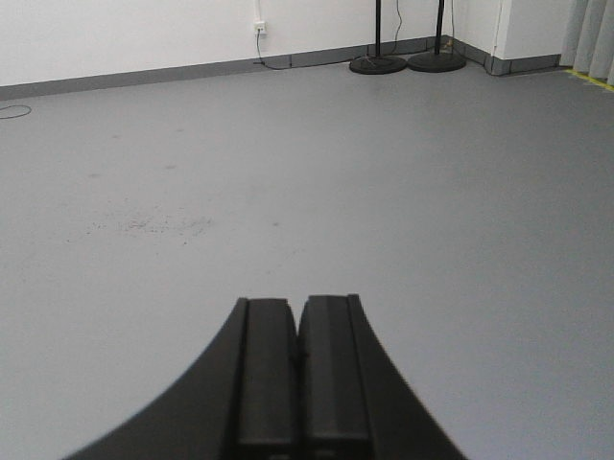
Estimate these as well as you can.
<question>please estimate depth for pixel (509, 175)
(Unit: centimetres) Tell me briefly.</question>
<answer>Looking through the camera, pixel (509, 175) is about 195.4 cm away.</answer>
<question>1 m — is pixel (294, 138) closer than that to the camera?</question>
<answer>No</answer>
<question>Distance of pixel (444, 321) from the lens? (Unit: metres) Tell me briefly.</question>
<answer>The distance between the lens and pixel (444, 321) is 1.291 m.</answer>
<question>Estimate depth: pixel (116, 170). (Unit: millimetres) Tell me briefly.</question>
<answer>Measured from the camera, pixel (116, 170) is 2260 mm away.</answer>
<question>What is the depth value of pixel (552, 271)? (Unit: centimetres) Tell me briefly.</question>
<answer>Measured from the camera, pixel (552, 271) is 143.8 cm away.</answer>
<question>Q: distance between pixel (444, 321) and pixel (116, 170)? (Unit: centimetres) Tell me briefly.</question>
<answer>Taking depth into account, pixel (444, 321) and pixel (116, 170) are 166.6 cm apart.</answer>
